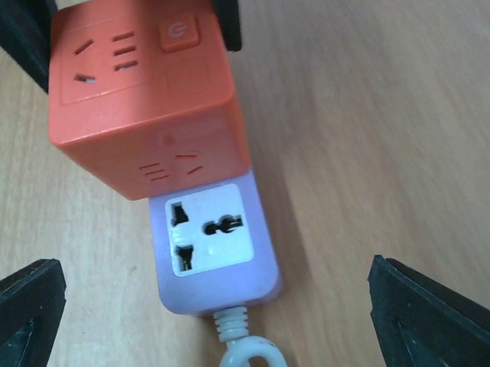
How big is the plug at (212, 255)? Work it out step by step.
Physical size ≈ 5.0 cm
Opposite edges: (194, 188), (226, 308)
Apparent size = sqrt((226 - 194)^2 + (308 - 188)^2) = 124 px
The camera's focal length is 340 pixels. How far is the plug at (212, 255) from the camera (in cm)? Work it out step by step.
Depth = focal length * physical size / apparent size = 340 * 5.0 / 124 = 13.7 cm
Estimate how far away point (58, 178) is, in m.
0.201
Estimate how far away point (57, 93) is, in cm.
10.7
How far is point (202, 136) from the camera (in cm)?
10.9
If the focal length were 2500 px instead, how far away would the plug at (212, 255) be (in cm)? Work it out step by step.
Depth = focal length * physical size / apparent size = 2500 * 5.0 / 124 = 100.8 cm
